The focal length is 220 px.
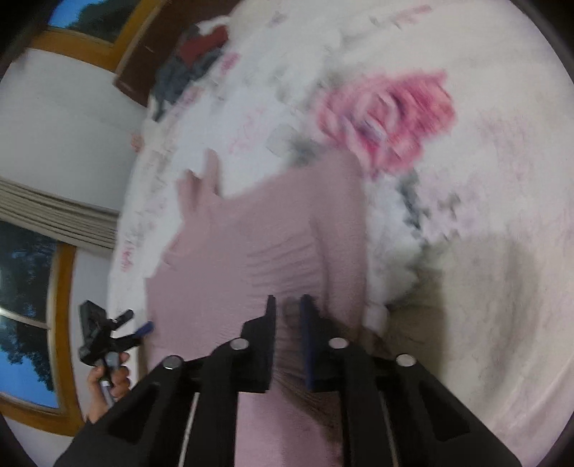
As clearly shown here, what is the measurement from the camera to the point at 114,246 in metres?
1.174

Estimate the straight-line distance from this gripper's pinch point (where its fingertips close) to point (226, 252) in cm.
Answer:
10.0

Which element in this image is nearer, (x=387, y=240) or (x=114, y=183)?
(x=387, y=240)

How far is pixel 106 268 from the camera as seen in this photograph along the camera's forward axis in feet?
3.863

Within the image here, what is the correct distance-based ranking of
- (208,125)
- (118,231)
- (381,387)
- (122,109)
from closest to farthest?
(381,387) < (208,125) < (118,231) < (122,109)

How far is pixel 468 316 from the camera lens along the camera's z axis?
0.219 feet

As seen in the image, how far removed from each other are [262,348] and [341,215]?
0.084 meters

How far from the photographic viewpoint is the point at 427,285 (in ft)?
0.278

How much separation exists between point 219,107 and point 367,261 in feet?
1.407

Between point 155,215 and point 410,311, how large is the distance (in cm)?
58.2

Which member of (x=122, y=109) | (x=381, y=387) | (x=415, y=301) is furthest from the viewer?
(x=122, y=109)

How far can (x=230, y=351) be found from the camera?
0.241 feet

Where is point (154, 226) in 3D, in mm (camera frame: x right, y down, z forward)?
(-342, -46, 482)

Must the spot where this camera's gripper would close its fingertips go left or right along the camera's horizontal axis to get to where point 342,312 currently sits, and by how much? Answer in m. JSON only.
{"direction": "right", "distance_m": 0.028}

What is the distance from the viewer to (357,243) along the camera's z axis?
0.381 feet

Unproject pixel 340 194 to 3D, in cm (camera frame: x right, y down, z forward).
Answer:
(3.1, -3.0, 12.7)

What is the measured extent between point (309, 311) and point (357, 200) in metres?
0.068

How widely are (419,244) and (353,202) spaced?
46 mm

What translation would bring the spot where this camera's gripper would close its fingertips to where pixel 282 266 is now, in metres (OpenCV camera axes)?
(-0.005, -0.021, 0.022)

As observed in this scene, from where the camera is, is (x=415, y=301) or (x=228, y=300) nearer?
(x=415, y=301)

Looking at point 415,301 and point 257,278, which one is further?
point 257,278

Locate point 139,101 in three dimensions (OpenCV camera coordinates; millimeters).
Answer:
(-1173, -1126, 1140)

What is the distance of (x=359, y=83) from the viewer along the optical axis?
134 millimetres

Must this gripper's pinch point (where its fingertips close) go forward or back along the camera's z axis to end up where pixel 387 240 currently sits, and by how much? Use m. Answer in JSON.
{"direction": "back", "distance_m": 0.026}

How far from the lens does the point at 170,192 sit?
45.2 centimetres

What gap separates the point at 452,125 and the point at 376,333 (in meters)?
0.121

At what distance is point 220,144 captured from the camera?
0.304m
